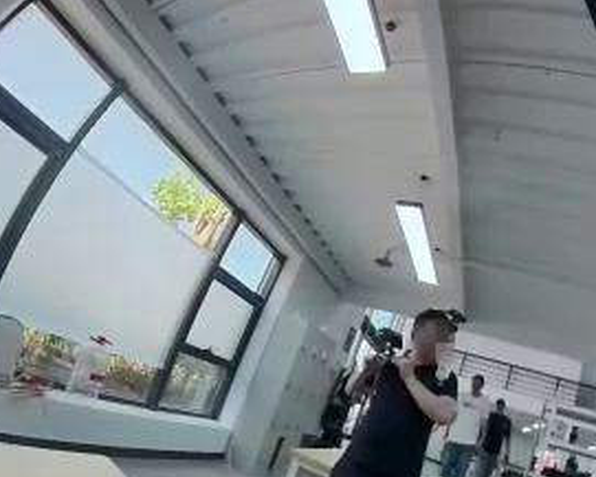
Distance of pixel (379, 113) from camera < 4 metres? True or false? True
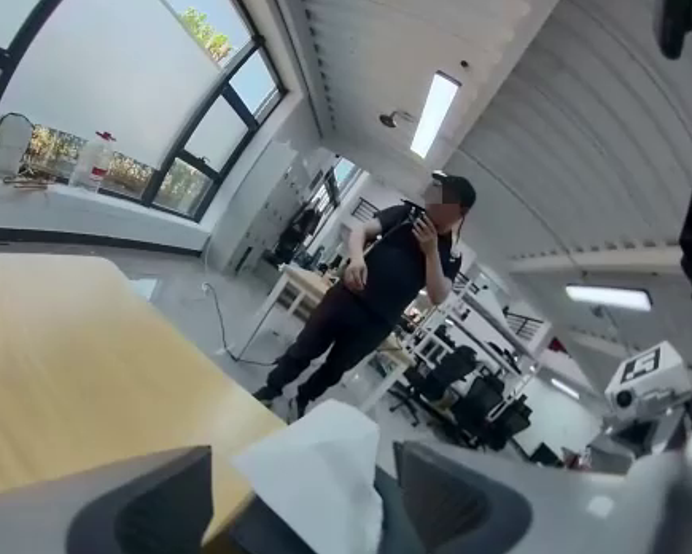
Distance of pixel (295, 137) from camera < 1.4 metres? True or false? False
